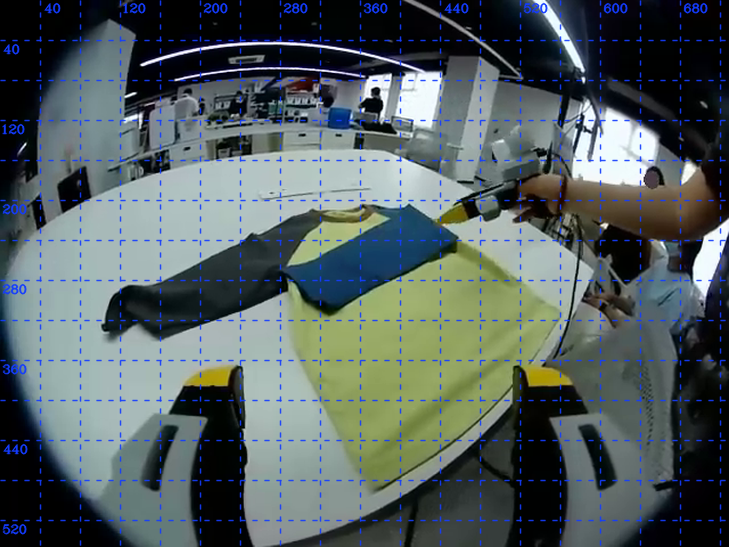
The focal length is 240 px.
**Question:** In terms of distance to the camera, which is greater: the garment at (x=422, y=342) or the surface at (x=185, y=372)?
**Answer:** garment at (x=422, y=342)

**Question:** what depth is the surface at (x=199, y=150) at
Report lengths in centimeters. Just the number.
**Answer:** 151.7

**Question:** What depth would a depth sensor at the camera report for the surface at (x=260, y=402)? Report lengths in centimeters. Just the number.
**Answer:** 16.3

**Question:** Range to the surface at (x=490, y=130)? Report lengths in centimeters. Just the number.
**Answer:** 423.0

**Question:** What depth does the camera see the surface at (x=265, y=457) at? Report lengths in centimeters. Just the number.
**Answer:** 12.6

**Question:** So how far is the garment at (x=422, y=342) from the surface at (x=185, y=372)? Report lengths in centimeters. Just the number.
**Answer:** 24.9

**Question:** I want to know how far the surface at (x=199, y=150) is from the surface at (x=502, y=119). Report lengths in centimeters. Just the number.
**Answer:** 534.4

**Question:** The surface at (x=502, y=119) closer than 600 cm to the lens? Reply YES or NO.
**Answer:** YES

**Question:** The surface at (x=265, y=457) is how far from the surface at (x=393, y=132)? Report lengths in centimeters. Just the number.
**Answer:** 317.5

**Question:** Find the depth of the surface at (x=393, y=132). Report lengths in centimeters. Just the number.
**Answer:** 268.9

